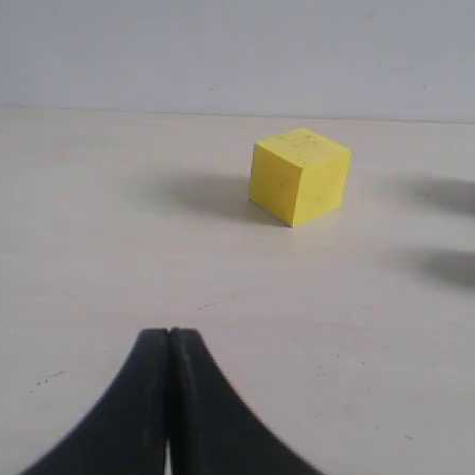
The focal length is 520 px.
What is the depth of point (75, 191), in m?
0.512
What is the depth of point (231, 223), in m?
0.462
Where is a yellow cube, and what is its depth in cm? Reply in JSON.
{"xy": [300, 167], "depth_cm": 42.3}
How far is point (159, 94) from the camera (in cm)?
65.5
